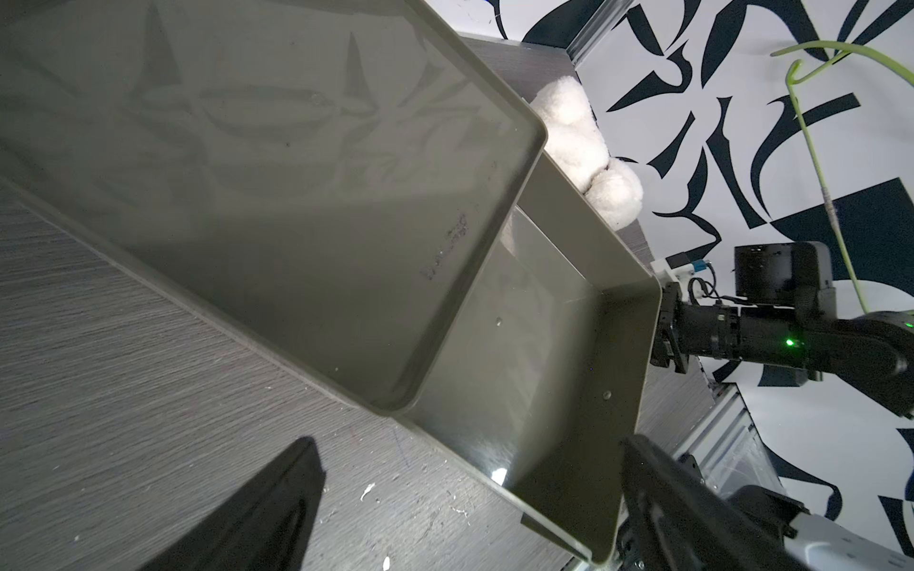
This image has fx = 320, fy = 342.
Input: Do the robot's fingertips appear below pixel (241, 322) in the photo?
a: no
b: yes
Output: b
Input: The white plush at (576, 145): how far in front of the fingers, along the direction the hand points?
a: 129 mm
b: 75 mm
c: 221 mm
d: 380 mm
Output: d
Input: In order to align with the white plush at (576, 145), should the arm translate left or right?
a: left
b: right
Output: b
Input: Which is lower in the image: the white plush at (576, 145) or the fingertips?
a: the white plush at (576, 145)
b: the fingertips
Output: b
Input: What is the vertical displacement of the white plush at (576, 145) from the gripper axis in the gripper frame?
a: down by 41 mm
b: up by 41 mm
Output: b
